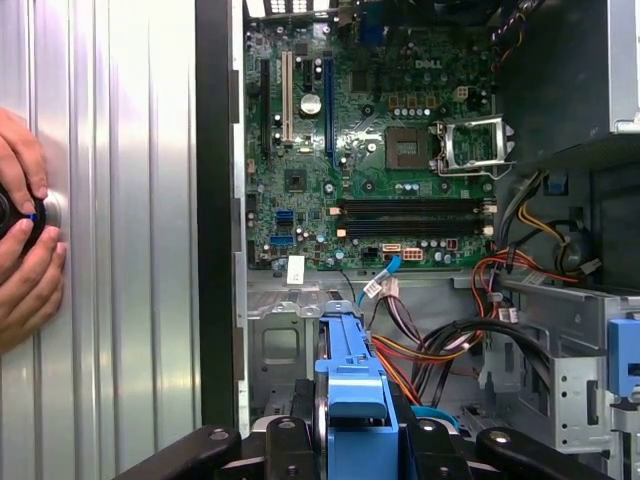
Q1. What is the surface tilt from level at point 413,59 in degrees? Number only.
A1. 4

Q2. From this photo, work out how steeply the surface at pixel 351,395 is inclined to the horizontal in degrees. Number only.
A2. 81

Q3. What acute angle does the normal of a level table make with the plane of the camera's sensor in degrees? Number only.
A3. 89

